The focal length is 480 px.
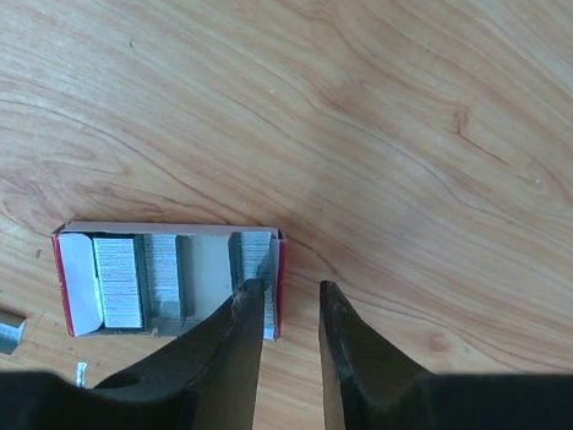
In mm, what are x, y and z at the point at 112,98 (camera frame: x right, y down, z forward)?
(-50, -34, 141)

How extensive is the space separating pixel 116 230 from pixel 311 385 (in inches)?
3.69

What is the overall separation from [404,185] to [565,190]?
0.178 feet

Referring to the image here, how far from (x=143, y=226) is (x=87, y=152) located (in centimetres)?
2.7

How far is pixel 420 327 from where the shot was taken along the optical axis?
173mm

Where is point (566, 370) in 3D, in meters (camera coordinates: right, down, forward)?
(0.112, 0.062, 0.182)

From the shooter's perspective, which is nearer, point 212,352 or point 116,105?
point 212,352

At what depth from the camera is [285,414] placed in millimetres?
189

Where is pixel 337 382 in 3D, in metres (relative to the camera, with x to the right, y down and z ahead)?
(0.008, 0.027, 0.075)

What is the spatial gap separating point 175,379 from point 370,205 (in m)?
0.096

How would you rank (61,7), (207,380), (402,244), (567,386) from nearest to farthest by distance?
(567,386), (207,380), (61,7), (402,244)

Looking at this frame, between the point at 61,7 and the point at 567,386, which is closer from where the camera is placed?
the point at 567,386

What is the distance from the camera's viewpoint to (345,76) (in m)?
0.139

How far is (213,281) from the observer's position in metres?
0.155

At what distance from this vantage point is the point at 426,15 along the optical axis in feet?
0.434

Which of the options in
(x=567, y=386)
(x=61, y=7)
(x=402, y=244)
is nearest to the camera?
(x=567, y=386)

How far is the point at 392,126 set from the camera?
14.4 cm

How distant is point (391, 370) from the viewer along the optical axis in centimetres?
7.7

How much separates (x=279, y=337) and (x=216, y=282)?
0.029m

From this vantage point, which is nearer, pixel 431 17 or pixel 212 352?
pixel 212 352

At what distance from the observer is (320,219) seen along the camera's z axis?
156mm

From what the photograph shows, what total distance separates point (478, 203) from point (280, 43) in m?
0.081

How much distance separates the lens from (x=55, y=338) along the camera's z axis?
173 mm
